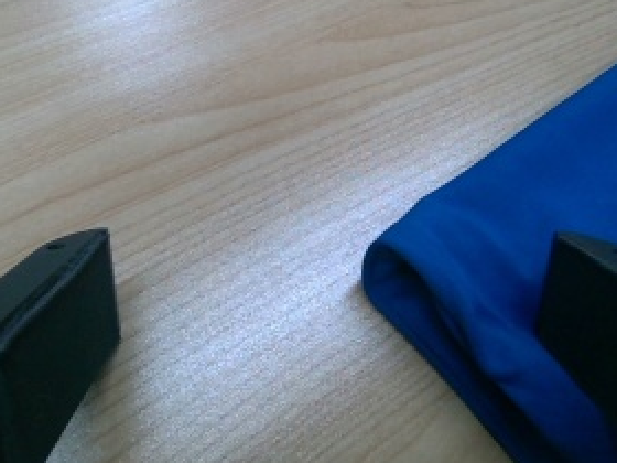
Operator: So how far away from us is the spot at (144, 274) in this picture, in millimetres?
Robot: Depth: 104 mm.
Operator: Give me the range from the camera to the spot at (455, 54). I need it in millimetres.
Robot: Estimated at 144 mm.
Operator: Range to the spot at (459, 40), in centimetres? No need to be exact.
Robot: Around 15 cm.
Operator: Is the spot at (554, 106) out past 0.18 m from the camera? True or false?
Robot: False
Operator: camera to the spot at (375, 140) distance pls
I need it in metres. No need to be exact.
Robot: It's 0.13 m away.
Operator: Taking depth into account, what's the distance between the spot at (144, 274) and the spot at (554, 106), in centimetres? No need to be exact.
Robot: It comes to 11 cm.
